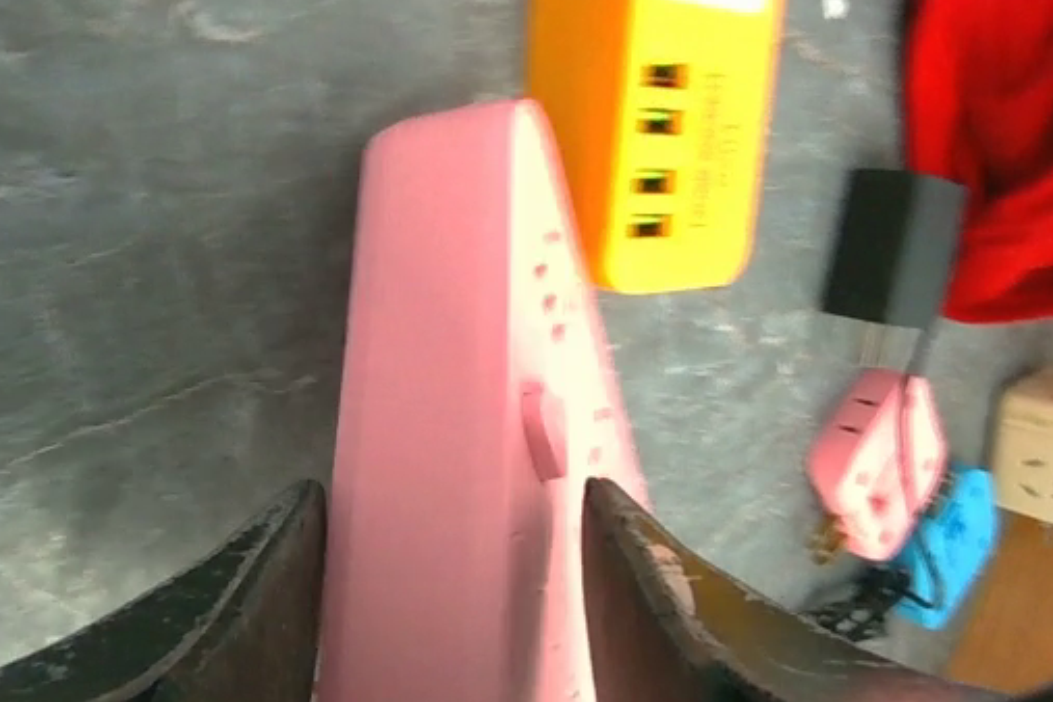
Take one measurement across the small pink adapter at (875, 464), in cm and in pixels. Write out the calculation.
Real span ~ 6.5 cm
Endpoints: (832, 535), (927, 383)
Span in pixels = sqrt((927 - 832)**2 + (535 - 383)**2) = 179 px
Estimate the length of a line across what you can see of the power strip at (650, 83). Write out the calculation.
Real span ~ 5.7 cm
Endpoints: (527, 75), (771, 92)
Span in pixels = sqrt((771 - 527)**2 + (92 - 75)**2) = 245 px
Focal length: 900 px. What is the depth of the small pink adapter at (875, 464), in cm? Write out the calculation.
Depth = focal length * real span / span in pixels = 900 * 6.5 / 179 = 32.7 cm
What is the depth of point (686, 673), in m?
0.082
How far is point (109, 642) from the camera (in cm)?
8.2
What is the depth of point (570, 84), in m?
0.189
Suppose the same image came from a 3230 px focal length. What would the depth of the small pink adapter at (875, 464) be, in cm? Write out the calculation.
Depth = focal length * real span / span in pixels = 3230 * 6.5 / 179 = 117.3 cm
